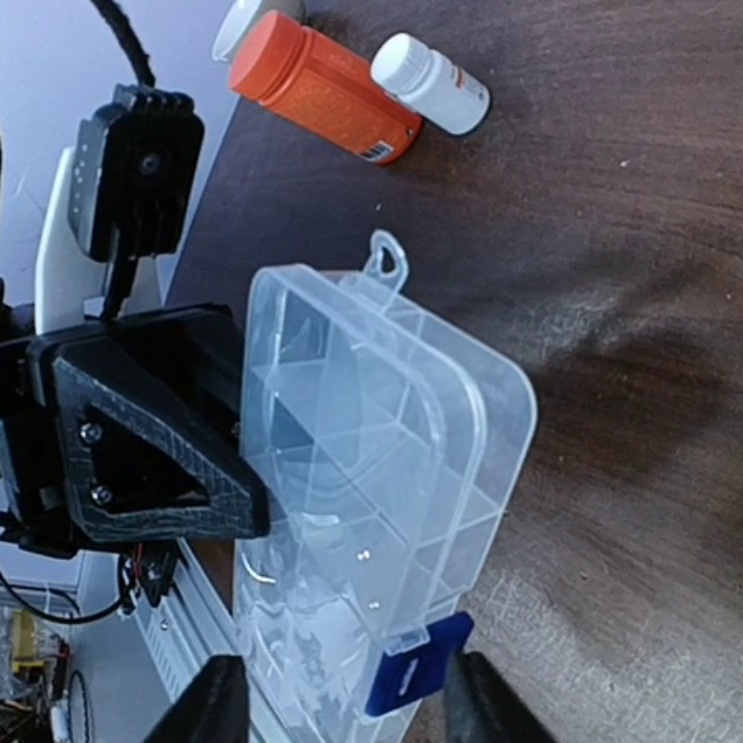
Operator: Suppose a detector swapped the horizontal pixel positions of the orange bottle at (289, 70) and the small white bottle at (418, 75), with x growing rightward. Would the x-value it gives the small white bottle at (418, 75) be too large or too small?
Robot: Too small
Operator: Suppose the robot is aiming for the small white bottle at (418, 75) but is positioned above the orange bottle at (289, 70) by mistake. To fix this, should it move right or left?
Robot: Right
